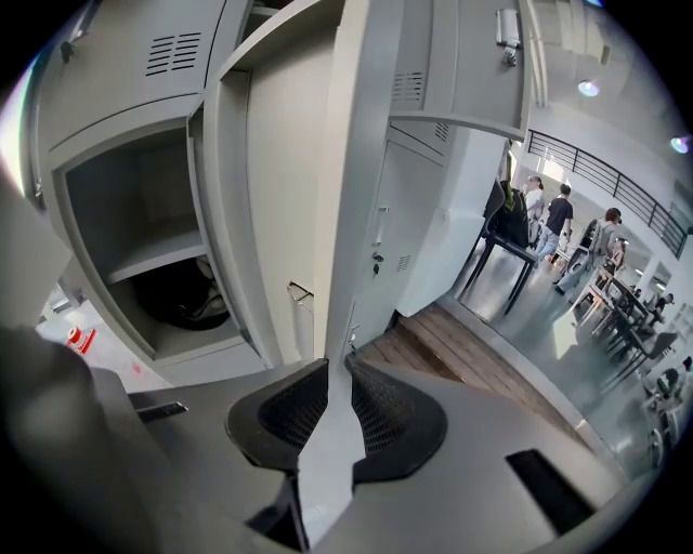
distance from camera to pixel (453, 222) (metres)	0.488
distance from pixel (431, 154) to pixel (445, 208) (metres)	0.194
pixel (423, 298) distance from viewpoint (metres)	0.729
which farther pixel (207, 354) or pixel (448, 212)	pixel (448, 212)
pixel (445, 208) range from camera (metres)	0.479
pixel (431, 154) z distance from camera (metres)	0.351
pixel (234, 361) distance to camera (metres)	0.369
